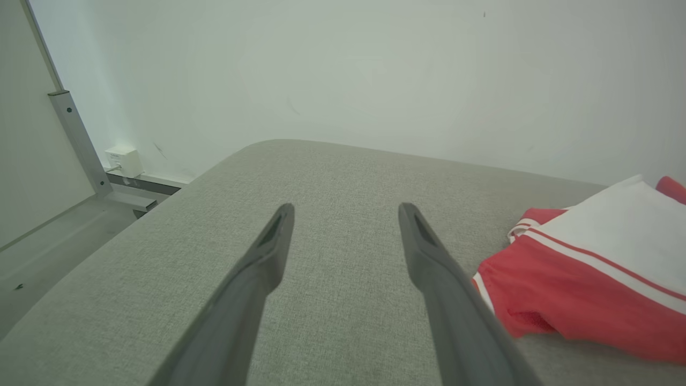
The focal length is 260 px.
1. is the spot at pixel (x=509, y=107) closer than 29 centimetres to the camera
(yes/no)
No.
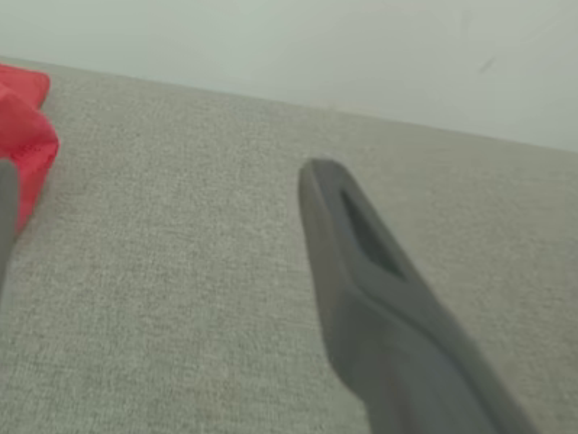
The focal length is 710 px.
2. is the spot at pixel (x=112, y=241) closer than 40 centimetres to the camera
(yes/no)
Yes.
